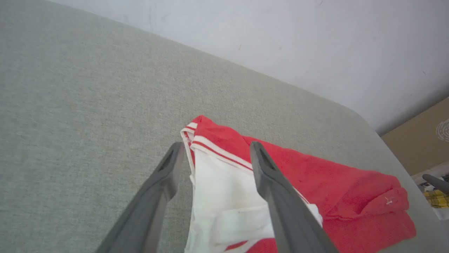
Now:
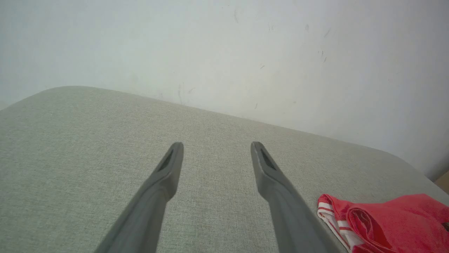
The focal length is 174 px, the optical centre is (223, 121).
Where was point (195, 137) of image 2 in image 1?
[175, 76]
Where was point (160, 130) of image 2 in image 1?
[131, 62]
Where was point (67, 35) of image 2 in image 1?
out of view
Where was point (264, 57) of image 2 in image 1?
out of view
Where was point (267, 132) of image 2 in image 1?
[252, 78]
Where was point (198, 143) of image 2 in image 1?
[179, 84]
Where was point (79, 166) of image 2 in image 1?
[26, 102]
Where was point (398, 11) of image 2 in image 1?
out of view
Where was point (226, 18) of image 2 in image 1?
out of view
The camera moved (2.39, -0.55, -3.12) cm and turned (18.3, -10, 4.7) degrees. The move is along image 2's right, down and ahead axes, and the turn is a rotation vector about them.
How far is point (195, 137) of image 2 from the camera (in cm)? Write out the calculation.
Match in image 1: (175, 76)
Lens distortion: small
Without the rotation = (175, 76) rotated by (-18.3, 10, -4.7) degrees = (206, 136)
Shift in x = 206 − 195 = 11 px
Pixels from centre = 206 − 223 = -17 px
Depth = (focal length × move right − pixels from centre × move ahead) ÷ shift = (174 × 2.39 − (-17) × (-3.12)) ÷ 11 = (415.86 − 53.04) ÷ 11 = 362.82 ÷ 11 = 33.0 cm
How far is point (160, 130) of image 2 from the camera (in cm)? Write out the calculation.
Match in image 1: (131, 62)
Lens distortion: small
Without the rotation = (131, 62) rotated by (-18.3, 10, -4.7) degrees = (168, 127)
Shift in x = 168 − 160 = 8 px, too small to triangulate
Depth by eye ≈ 31.9 cm
